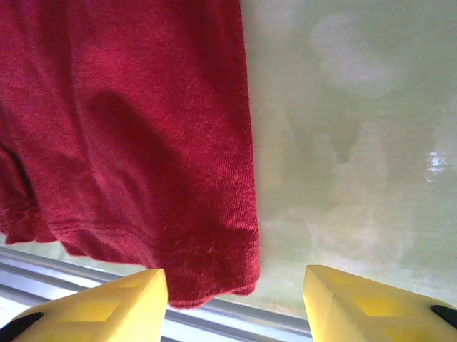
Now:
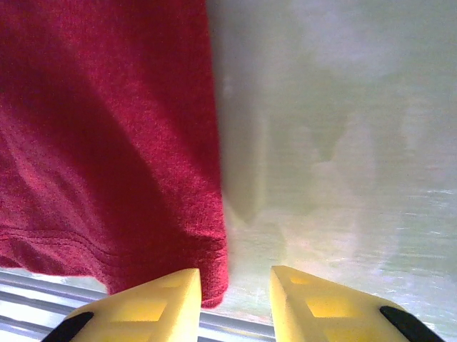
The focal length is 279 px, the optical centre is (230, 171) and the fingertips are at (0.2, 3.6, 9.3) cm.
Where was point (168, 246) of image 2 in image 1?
[209, 236]
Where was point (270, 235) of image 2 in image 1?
[297, 229]
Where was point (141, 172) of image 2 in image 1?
[190, 173]
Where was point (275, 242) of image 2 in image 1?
[302, 236]
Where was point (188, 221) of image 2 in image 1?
[226, 214]
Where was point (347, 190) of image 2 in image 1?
[363, 189]
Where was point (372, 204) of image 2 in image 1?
[386, 201]
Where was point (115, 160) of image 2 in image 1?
[170, 162]
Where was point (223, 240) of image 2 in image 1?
[256, 232]
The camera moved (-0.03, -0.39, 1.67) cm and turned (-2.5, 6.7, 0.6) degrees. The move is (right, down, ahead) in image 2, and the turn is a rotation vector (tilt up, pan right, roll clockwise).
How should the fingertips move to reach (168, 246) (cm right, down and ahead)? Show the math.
Match in image 1: (209, 236)
Lens distortion: small
With the camera's turn undone = (209, 236) rotated by (2.5, -6.7, -0.6) degrees = (177, 225)
Parallax in y = 225 - 246 = -21 px
Pixels from centre = 225 - 171 = 54 px
Depth = (focal length * move down - pixels from centre * move ahead) / parallax = (279 * (-0.39) - 54 * 1.67) / (-21) = (-108.81 - 90.18) / (-21) = -198.99 / (-21) = 9.5 cm
Right of the camera = (x - centre x) * depth / focal length = (168 - 230) * 9.5 / 279 = -2.1 cm
Down from the camera = (y - centre y) * depth / focal length = (246 - 171) * 9.5 / 279 = 2.6 cm
From the fingertips = (right, down, depth) - fingertips = (-2.1, 2.6, 9.5) - (0.2, 3.6, 9.3) = (-2.3, -1.0, 0.2) cm
If I closed now, would that point be between the fingertips? maybe
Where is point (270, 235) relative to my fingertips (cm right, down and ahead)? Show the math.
Match in image 1: (297, 229)
Lens distortion: small
With the camera's turn undone = (297, 229) rotated by (2.5, -6.7, -0.6) degrees = (263, 215)
Parallax in y = 215 - 235 = -20 px
Pixels from centre = 215 - 171 = 44 px
Depth = (focal length * move down - pixels from centre * move ahead) / parallax = (279 * (-0.39) - 44 * 1.67) / (-20) = (-108.81 - 73.48) / (-20) = -182.29 / (-20) = 9.1 cm
Right of the camera = (x - centre x) * depth / focal length = (270 - 230) * 9.1 / 279 = 1.3 cm
Down from the camera = (y - centre y) * depth / focal length = (235 - 171) * 9.1 / 279 = 2.1 cm
From the fingertips = (right, down, depth) - fingertips = (1.3, 2.1, 9.1) - (0.2, 3.6, 9.3) = (1.1, -1.5, -0.2) cm
If I closed now, would that point be between the fingertips? maybe
